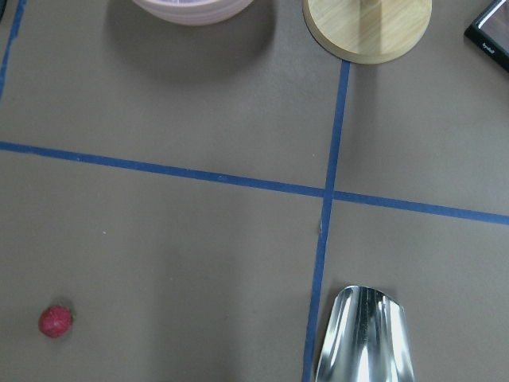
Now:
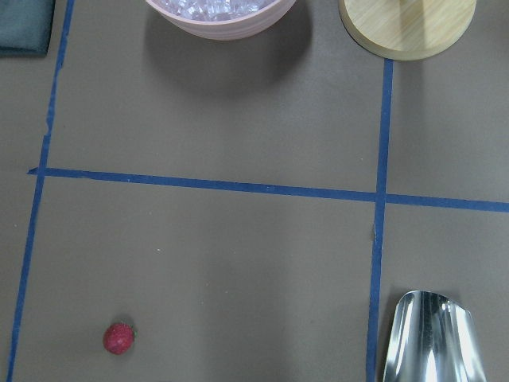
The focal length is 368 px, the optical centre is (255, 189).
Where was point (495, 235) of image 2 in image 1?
[432, 237]
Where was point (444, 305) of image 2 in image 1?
[380, 300]
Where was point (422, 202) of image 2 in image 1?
[367, 201]
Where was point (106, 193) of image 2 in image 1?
[53, 171]
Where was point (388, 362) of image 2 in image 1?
[323, 354]
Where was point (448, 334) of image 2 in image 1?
[382, 328]
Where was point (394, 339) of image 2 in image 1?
[330, 331]
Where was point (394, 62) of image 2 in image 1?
[350, 64]
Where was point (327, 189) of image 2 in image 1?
[278, 182]
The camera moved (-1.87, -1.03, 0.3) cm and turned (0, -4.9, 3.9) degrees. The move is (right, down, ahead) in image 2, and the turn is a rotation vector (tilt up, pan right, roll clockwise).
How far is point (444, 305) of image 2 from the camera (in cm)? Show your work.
Match in image 1: (380, 300)
Lens distortion: small
Corrected for the turn = (380, 300) rotated by (0, 4.9, -3.9) degrees = (424, 294)
Shift in x = 424 - 444 = -20 px
Pixels from centre = 424 - 255 = 169 px
Depth = (focal length × move right - pixels from centre × move ahead) / shift = (368 × (-1.87) - 169 × 0.3) / (-20) = (-688.16 - 50.7) / (-20) = -738.86 / (-20) = 36.9 cm
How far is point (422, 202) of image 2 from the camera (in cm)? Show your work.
Match in image 1: (367, 201)
Lens distortion: small
Corrected for the turn = (367, 201) rotated by (0, 4.9, -3.9) degrees = (403, 192)
Shift in x = 403 - 422 = -19 px
Pixels from centre = 403 - 255 = 148 px
Depth = (focal length × move right - pixels from centre × move ahead) / shift = (368 × (-1.87) - 148 × 0.3) / (-19) = (-688.16 - 44.4) / (-19) = -732.56 / (-19) = 38.6 cm
